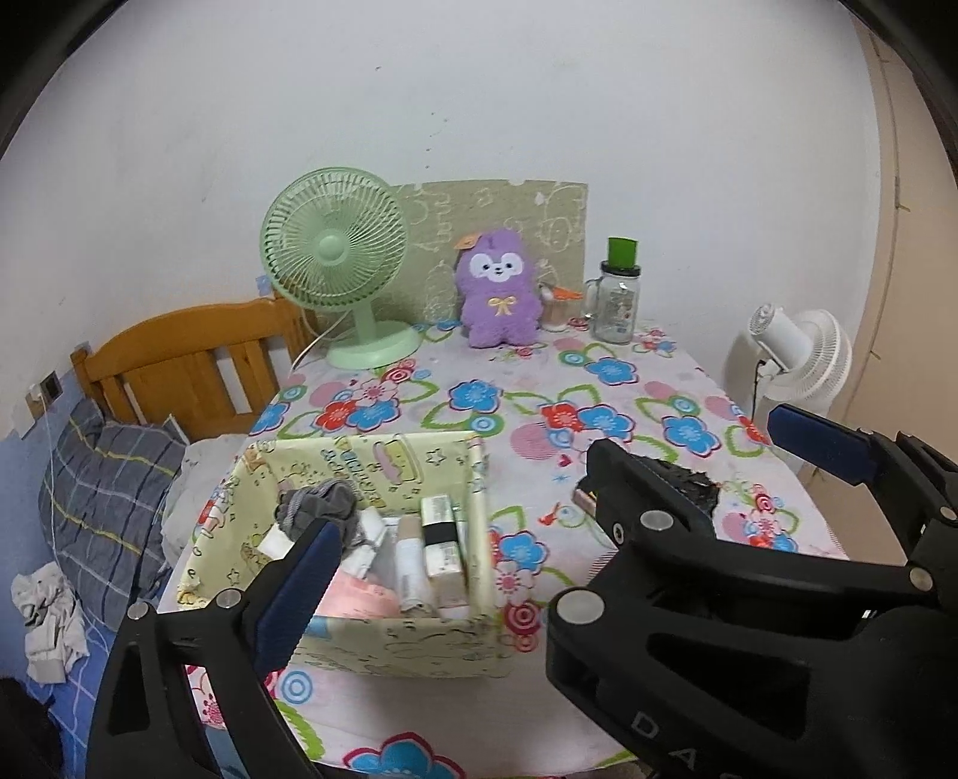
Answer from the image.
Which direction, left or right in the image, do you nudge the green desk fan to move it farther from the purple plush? left
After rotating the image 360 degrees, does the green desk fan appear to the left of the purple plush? yes
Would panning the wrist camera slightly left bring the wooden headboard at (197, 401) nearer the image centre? yes
